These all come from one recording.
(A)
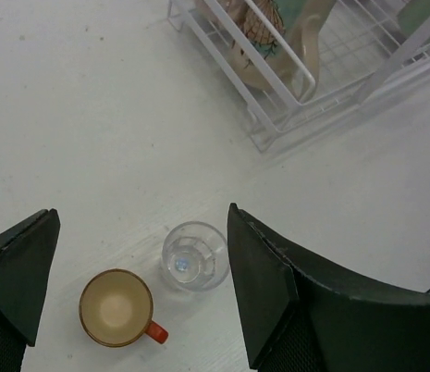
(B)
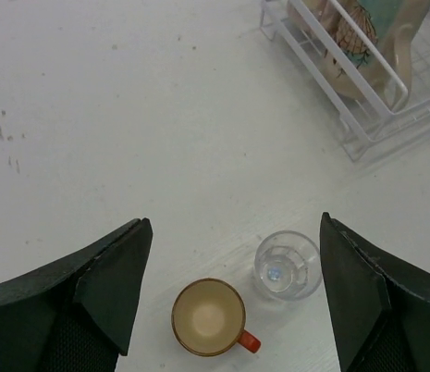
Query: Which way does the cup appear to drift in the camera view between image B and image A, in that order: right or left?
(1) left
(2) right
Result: (1) left
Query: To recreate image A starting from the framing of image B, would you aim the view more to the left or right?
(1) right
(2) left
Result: (1) right
